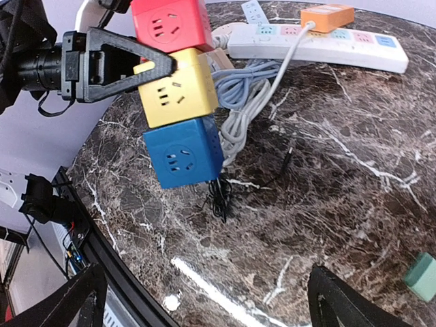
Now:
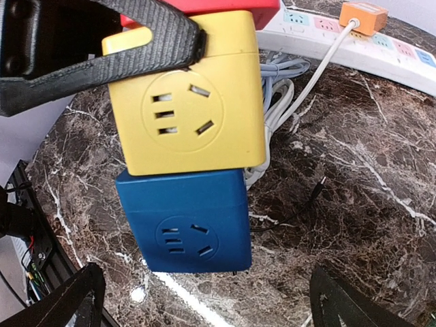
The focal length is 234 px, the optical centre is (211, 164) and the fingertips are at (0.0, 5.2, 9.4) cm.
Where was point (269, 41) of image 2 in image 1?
[245, 51]
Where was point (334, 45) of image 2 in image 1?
[293, 46]
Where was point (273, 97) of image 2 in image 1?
[254, 93]
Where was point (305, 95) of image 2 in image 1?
[274, 88]
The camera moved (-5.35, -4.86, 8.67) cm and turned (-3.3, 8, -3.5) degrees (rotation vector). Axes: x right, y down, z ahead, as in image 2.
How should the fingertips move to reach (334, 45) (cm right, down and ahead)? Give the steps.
In image 1: (293, 46)
Lens distortion: too large to triangulate
Estimated depth ≈ 22.0 cm
Right of the camera ≈ 14.2 cm
Down from the camera ≈ -13.6 cm
Offset = (right, down, depth) - fingertips = (14.2, -13.6, 22.0) - (0.0, 5.2, 9.4) = (14.2, -18.8, 12.6) cm
Between the fingers? no
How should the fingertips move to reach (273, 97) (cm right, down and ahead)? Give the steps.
In image 1: (254, 93)
Lens distortion: small
With the camera's turn undone = (254, 93) rotated by (3.3, -8, 3.5) degrees = (226, 81)
Shift in x = 226 - 273 = -47 px
Pixels from centre = 226 - 211 = 15 px
Depth = (focal length · move right - pixels from centre · move ahead) / shift = (234 · (-5.35) - 15 · 8.67) / (-47) = (-1251.9 - 130.05) / (-47) = -1381.95 / (-47) = 29.4 cm
Right of the camera ≈ 8.2 cm
Down from the camera ≈ -8.9 cm
Offset = (right, down, depth) - fingertips = (8.2, -8.9, 29.4) - (0.0, 5.2, 9.4) = (8.2, -14.1, 20.0) cm
Between the fingers? no
